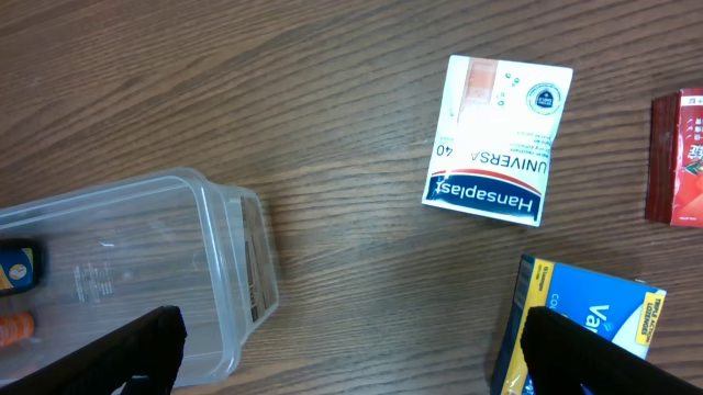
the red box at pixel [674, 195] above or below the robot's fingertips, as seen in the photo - above
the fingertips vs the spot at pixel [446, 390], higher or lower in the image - higher
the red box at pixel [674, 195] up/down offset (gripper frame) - down: 0.02 m
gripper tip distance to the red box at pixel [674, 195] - 0.25 m
